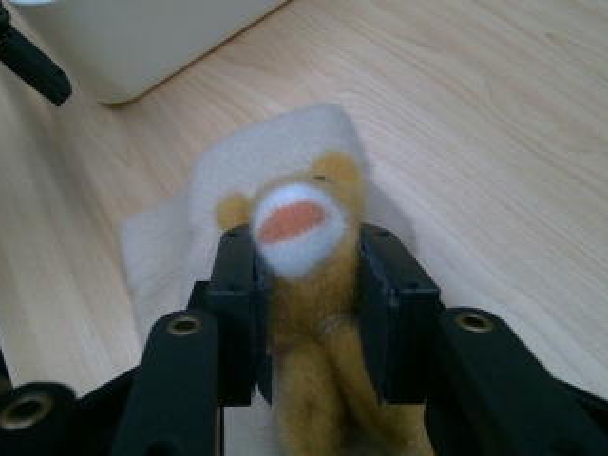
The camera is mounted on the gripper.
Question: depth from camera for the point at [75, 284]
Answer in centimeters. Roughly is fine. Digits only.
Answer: 25

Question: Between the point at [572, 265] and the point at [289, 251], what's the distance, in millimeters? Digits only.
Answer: 205

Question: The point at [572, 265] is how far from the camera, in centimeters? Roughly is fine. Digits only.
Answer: 23

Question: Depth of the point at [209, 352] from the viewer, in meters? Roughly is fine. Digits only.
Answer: 0.06

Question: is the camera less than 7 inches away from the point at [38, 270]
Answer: No.

